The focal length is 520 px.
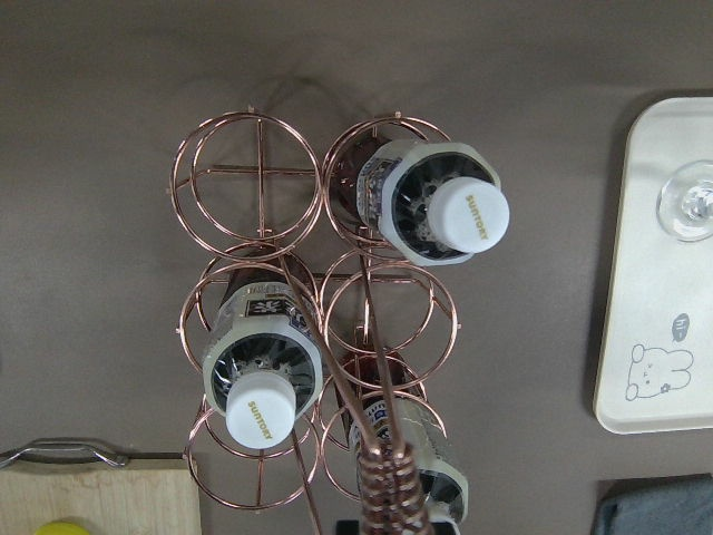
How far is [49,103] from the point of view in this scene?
0.379 meters

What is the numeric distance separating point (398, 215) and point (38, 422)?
1.301ft

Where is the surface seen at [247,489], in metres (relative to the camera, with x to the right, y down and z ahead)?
(-0.105, 0.210, 0.497)

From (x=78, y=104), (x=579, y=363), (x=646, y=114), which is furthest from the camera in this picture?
(x=579, y=363)

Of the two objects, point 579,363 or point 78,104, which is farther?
point 579,363

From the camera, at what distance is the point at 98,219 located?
1.338 feet

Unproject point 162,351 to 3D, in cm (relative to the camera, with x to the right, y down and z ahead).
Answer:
(-16.8, 7.0, 44.6)

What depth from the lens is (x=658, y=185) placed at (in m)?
0.432

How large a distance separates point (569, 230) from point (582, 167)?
0.172 ft

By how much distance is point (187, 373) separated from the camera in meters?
0.454

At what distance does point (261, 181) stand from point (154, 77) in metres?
0.106

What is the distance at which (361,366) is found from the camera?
438mm

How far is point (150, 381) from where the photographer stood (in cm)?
45.4

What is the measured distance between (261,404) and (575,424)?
0.382m

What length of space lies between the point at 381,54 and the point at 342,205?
11.7 cm

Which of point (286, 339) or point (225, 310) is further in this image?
point (225, 310)

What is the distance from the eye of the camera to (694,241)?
17.68 inches

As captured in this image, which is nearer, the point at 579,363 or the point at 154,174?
the point at 154,174

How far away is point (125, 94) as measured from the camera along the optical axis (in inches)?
15.02

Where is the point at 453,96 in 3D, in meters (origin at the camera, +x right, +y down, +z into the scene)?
(0.075, -0.134, 0.399)

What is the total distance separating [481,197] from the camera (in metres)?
0.214

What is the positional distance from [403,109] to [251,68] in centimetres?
11.8

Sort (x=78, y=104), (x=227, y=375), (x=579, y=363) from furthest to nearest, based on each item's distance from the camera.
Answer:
(x=579, y=363), (x=78, y=104), (x=227, y=375)
